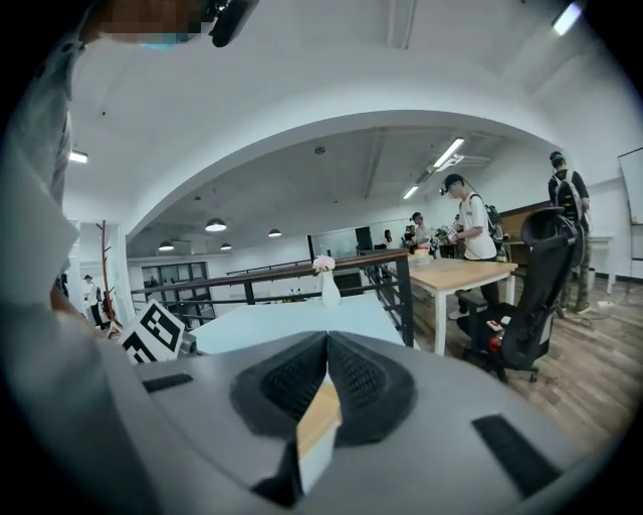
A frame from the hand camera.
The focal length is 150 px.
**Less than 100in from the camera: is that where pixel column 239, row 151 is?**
yep

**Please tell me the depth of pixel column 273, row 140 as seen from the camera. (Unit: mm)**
about 1100mm

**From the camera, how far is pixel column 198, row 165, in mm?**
about 1196mm

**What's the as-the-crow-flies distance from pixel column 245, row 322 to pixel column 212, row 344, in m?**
about 0.236m

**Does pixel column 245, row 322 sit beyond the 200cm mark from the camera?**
nope

